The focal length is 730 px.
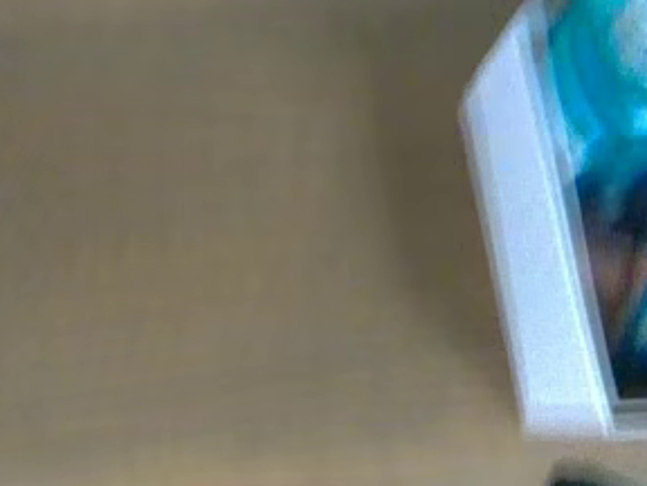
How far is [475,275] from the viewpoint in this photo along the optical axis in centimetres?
42.6

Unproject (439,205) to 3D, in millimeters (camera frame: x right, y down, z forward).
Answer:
(64, -21, 434)

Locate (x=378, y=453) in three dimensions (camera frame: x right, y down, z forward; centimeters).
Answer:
(2.8, 11.2, 39.5)

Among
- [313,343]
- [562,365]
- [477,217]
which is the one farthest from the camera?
[477,217]

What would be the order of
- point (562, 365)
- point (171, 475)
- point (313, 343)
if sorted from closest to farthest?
point (562, 365) < point (171, 475) < point (313, 343)

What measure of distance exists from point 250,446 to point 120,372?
0.082m

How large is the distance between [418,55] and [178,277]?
19.9 cm

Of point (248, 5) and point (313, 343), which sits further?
point (248, 5)

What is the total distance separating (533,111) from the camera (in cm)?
35.0

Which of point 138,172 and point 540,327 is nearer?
point 540,327

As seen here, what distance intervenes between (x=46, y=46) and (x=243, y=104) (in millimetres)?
132

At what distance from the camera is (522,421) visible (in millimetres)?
407

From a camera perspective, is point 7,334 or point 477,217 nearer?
point 7,334

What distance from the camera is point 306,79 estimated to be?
44.8cm

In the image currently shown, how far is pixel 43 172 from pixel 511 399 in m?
0.295

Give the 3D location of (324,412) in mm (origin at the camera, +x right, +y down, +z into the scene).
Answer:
(-1, 92, 398)

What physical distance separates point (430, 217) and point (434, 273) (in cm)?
3.3

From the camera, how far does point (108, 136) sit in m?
0.429

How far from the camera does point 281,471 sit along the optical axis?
1.273 feet

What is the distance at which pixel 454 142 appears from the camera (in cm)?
44.5

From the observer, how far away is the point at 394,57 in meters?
0.457

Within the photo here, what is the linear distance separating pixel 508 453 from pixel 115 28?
13.30 inches

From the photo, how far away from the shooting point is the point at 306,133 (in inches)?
17.30
